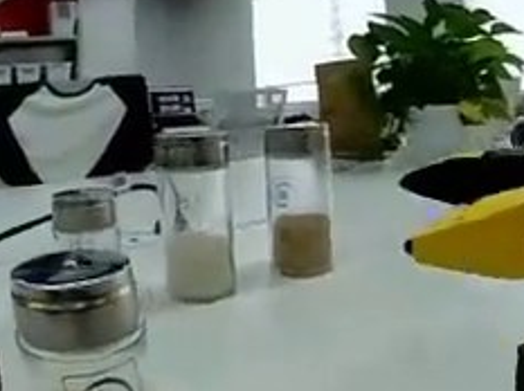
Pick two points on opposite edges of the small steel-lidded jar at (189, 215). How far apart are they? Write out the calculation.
True span ~ 4.9 cm
Edges: (163, 217), (231, 213)
Span in pixels = sqrt((231 - 163)**2 + (217 - 213)**2) = 68 px
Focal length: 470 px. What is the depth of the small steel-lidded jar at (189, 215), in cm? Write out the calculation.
Depth = focal length * true span / span in pixels = 470 * 4.9 / 68 = 33.9 cm
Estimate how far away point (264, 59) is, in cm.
445.4
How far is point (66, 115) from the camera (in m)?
1.160
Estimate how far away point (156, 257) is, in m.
0.446
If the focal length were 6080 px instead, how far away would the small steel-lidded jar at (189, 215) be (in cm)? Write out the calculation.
Depth = focal length * true span / span in pixels = 6080 * 4.9 / 68 = 438.1 cm
